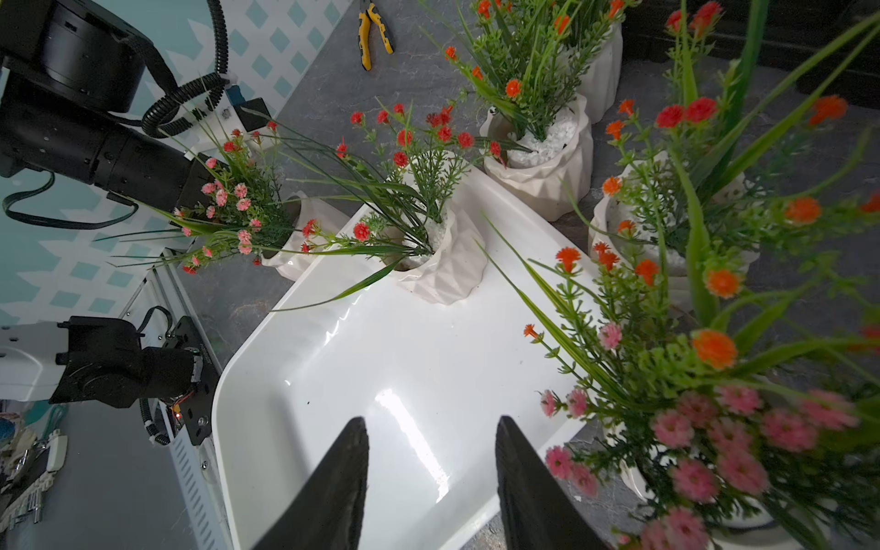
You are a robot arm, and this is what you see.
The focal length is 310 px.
How far must the arm move sideways so the gripper is aligned with the pot located at (536, 184), in millimetres? Reply in plain English.
=> Laterally, the pot located at (536, 184) lies away from the gripper tips by 80 millimeters right.
In the gripper frame, what is the left/right and up/down move toward the potted gypsophila located at (701, 124), in millimetres? Reply in plain English.
=> Lining the jaws up with the potted gypsophila located at (701, 124) requires a translation of 104 millimeters right and 81 millimeters up.
How far past the fingertips, in the pointing direction, is the pot located at (536, 184), in millimetres? Reply in plain English.
=> To be level with the pot located at (536, 184), the gripper must still advance 185 millimeters.
After a 30 millimeters push forward along its pointing axis, is the end effector still shy of the potted gypsophila located at (701, 124)? True or false?
=> True.
